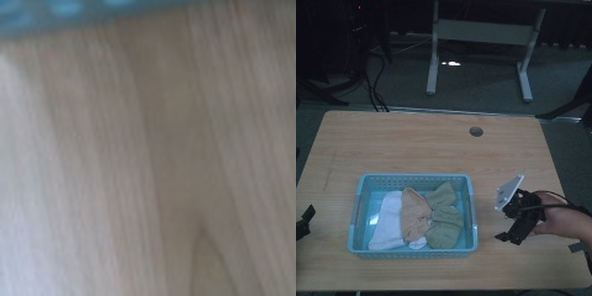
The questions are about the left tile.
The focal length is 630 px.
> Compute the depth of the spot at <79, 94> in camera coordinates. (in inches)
7.8 in, roughly.
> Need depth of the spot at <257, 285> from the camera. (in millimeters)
192 mm from the camera.
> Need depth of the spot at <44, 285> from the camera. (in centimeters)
Close to 19.3 cm.
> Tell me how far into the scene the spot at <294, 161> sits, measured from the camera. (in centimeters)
Its depth is about 19.5 cm.
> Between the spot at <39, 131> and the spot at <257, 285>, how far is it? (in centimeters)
Somewhere around 8.2 cm.
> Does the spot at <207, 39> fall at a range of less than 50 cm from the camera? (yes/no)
Yes.
